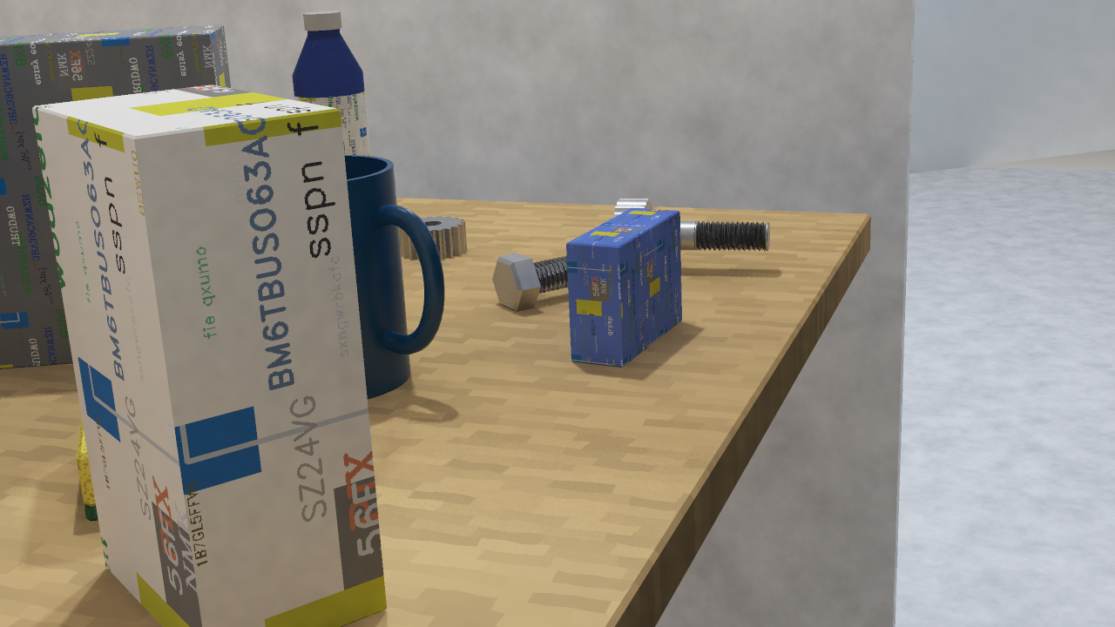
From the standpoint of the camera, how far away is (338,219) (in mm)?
424

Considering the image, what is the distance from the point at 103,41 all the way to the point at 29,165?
0.259 feet

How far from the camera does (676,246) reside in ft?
2.473

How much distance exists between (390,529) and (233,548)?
110 mm

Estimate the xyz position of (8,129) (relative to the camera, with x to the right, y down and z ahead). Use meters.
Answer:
(-0.292, -0.098, 0.709)

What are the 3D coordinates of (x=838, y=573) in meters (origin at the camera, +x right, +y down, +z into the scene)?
(0.268, 0.248, 1.268)

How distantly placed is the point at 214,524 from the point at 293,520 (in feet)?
0.089

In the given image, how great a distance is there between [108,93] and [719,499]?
1.274ft

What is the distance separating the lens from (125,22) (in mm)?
1370

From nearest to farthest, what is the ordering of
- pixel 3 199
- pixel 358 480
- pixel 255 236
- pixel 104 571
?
pixel 255 236 → pixel 358 480 → pixel 104 571 → pixel 3 199

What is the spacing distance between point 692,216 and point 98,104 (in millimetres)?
633

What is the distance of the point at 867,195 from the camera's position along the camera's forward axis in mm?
1154

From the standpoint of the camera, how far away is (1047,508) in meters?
2.237

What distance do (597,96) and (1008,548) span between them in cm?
125.8

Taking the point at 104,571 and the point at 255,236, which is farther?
the point at 104,571

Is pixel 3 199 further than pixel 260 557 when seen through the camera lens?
Yes

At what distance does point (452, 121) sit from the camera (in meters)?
1.273

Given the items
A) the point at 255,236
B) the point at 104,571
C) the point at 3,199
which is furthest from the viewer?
the point at 3,199

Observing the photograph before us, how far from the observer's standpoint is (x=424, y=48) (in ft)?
4.136

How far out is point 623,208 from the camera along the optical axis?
86.3 centimetres

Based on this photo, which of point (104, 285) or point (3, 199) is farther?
point (3, 199)

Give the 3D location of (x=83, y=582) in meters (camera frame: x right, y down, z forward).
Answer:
(-0.177, 0.101, 0.498)

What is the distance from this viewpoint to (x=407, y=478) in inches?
22.68
